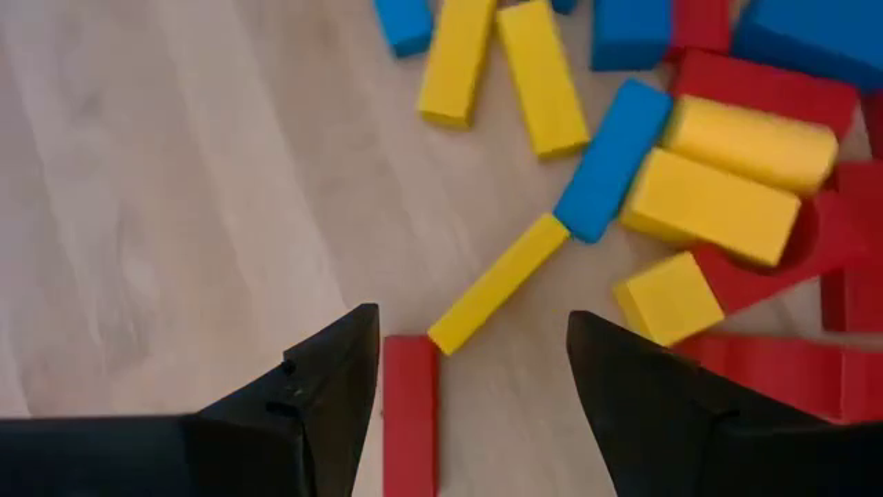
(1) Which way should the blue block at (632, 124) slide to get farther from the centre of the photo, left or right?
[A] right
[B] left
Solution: [A]
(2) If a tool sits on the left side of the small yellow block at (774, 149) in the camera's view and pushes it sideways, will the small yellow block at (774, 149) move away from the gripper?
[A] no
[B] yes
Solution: [B]
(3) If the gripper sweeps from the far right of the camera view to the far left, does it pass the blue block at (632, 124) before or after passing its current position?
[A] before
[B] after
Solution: [A]
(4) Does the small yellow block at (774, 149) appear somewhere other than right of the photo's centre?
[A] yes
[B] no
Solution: [B]
